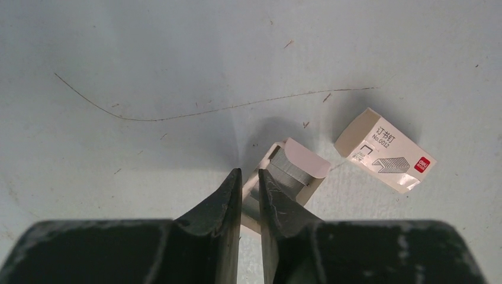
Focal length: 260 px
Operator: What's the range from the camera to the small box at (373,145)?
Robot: 140 mm from the camera.
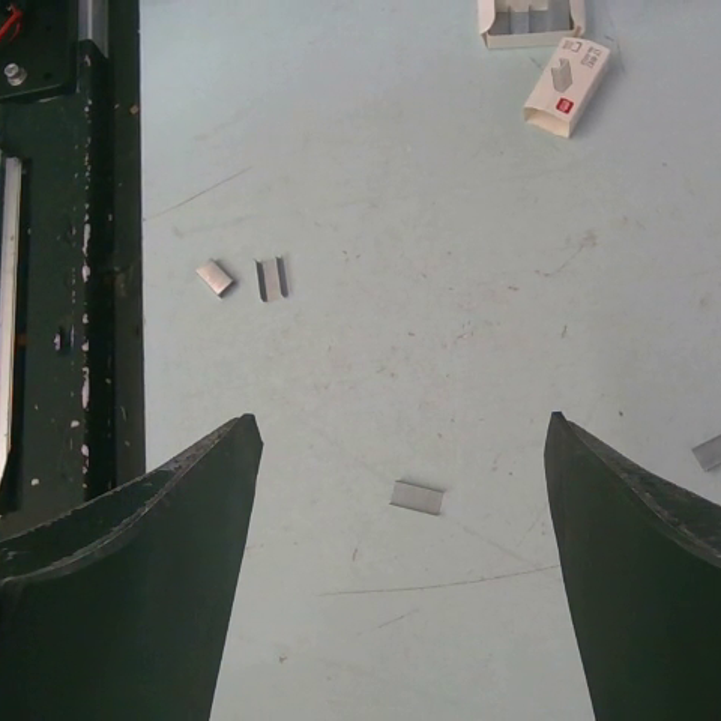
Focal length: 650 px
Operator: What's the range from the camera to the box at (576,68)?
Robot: 377 mm from the camera.
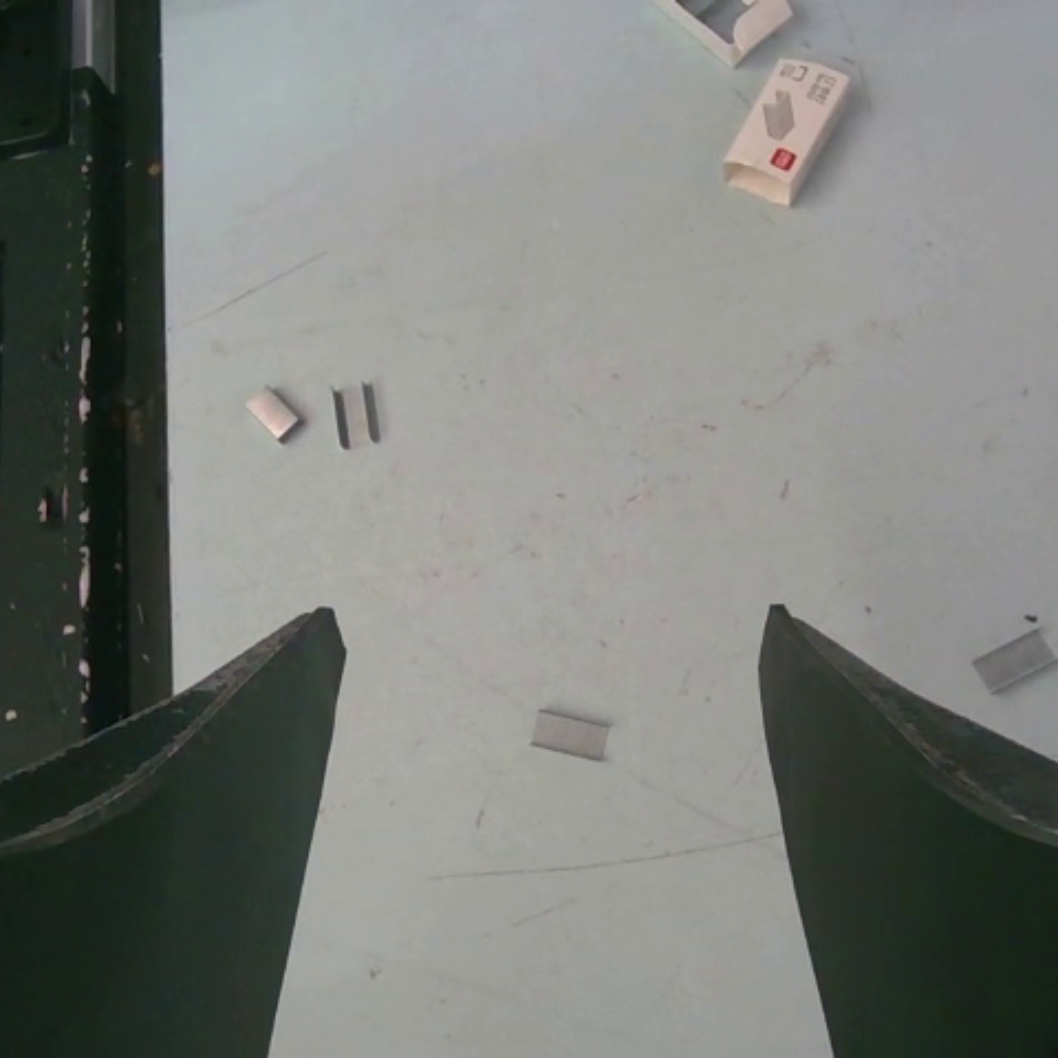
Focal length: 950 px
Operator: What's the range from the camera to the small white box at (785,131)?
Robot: 375 mm from the camera.
